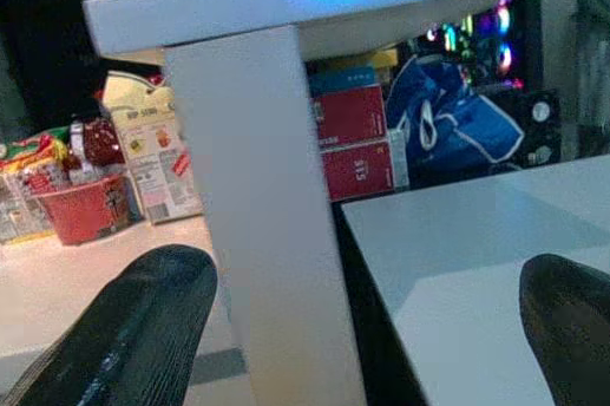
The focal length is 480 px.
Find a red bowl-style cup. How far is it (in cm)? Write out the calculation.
Pixel: (91, 211)
Endpoints: (80, 185), (94, 239)
Size in pixels = √((94 − 80)² + (239 − 185)²) = 56 px
True size ≈ 7.8 cm
Depth = focal length × true size / size in pixels = 480 × 7.8 / 56 = 66.9 cm
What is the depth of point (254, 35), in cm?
31.1
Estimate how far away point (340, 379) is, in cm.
40.0
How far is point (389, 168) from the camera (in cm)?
92.5
